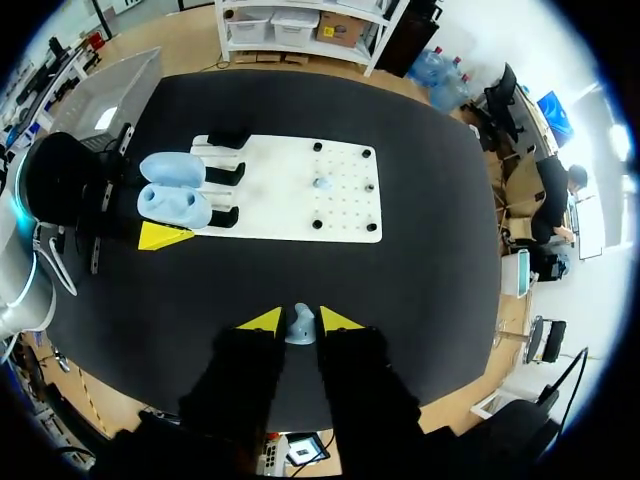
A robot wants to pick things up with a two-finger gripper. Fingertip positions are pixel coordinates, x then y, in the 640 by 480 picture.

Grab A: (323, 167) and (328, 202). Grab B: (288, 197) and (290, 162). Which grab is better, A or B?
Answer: A

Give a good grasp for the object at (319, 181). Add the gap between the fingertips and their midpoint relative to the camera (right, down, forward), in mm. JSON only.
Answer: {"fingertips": [[320, 174], [323, 194]], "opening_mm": 32, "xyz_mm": [19, -69, 293]}

